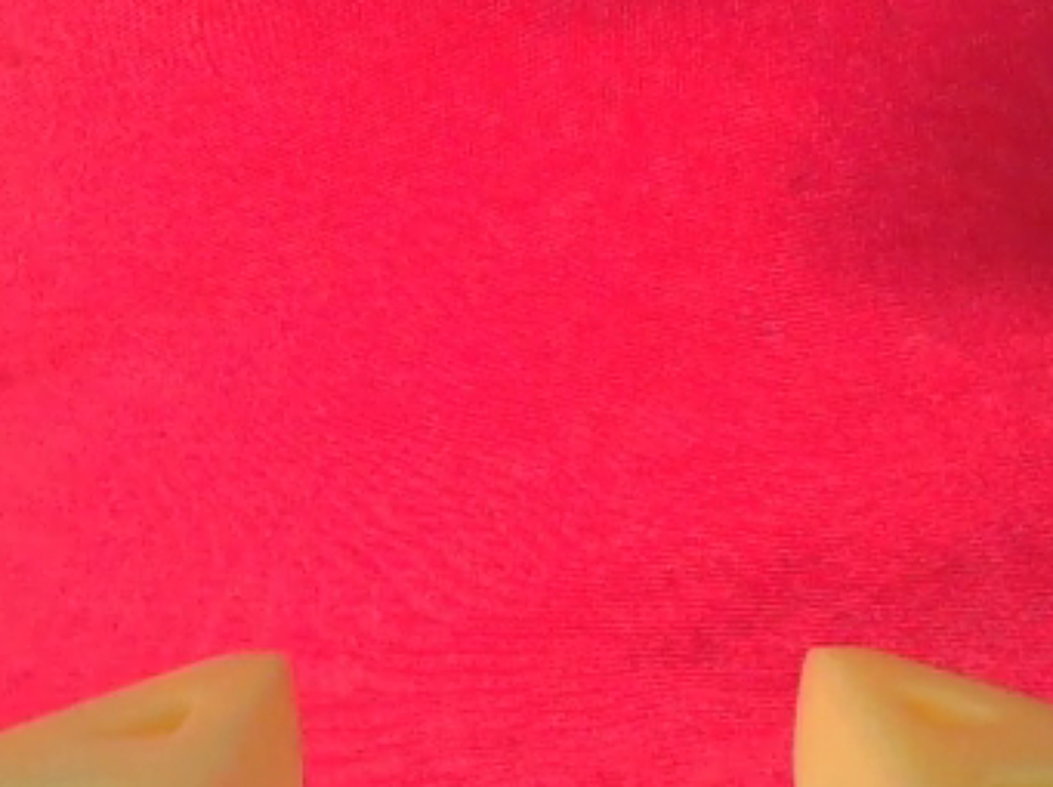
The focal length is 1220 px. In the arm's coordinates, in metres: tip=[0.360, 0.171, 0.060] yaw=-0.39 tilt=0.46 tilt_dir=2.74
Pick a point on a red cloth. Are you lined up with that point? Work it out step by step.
Red cloth: pixel (548, 121)
Spot straight below the gripper: (742, 395)
Gap right in the picture: about -0.023 m
Gap up in the picture: about 0.028 m
Picture right, in the arm's axes = (cos(yaw), sin(yaw)) = (cos(-0.39), sin(-0.39)) = (0.925, -0.380)
Picture up, in the arm's axes = (-sin(yaw), cos(yaw)) = (0.380, 0.925)
Move = gap right * picture right + gap up * picture up = -0.023 * (0.925, -0.380) + 0.028 * (0.380, 0.925) = (-0.011, 0.035) m
New position = tip + move = (0.360, 0.171) + (-0.011, 0.035) = (0.349, 0.206) m
Length of the move = sqrt((-0.011)^2 + 0.035^2) = 0.037 m
Lined up (within 0.02 m)? 0.037 >= 0.02, so no
